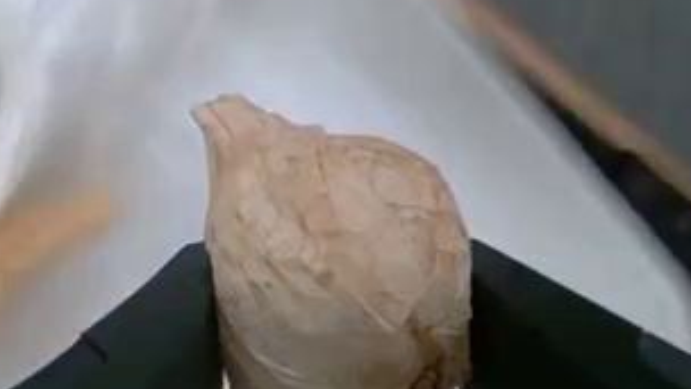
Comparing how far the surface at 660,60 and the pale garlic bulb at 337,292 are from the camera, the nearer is the pale garlic bulb at 337,292.
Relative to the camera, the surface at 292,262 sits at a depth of 8.5 cm.
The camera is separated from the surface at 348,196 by 8.9 cm.
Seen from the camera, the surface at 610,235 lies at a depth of 19.8 cm.
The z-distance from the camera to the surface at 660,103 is 160.3 cm.
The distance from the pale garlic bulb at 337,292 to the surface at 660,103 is 166.2 cm.
